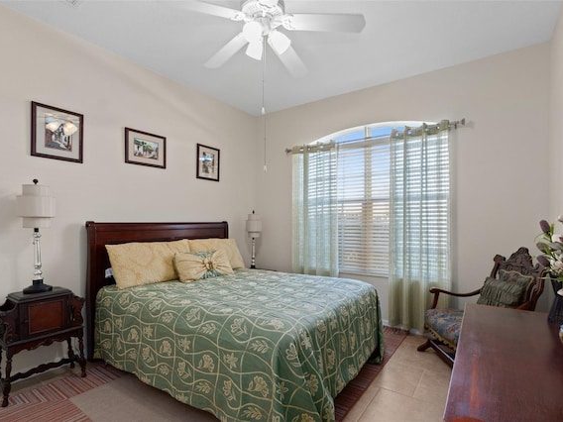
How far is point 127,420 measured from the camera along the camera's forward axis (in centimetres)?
204

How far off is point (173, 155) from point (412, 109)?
9.80ft

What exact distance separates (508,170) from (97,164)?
418 cm

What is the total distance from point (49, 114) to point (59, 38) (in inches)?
28.7

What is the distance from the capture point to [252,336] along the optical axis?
68.7 inches

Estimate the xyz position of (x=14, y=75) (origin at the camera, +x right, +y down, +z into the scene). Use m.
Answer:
(-2.21, -1.12, 2.57)

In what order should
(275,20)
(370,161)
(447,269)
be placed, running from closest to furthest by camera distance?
(275,20) → (447,269) → (370,161)

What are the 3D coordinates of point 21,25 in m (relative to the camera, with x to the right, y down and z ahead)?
(-2.18, -1.57, 2.60)

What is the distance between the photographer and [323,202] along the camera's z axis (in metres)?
4.16

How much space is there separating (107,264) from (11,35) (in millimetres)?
2106

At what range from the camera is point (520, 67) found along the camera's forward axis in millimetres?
2862

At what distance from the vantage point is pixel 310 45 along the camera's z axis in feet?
9.44

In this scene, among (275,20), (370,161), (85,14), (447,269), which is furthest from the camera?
(370,161)

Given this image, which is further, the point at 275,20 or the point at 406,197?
the point at 406,197

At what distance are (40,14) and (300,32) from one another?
222 cm

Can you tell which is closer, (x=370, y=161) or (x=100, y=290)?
(x=100, y=290)

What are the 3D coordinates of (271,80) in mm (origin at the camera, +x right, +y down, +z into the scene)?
(-122, -1615, 3676)

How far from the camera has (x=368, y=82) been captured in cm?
369

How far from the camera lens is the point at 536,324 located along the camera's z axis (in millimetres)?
1424

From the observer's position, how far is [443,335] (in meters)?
2.53

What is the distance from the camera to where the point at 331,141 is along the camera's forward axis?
410cm

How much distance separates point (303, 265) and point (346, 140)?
1.90 meters

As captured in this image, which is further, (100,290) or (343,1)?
(100,290)
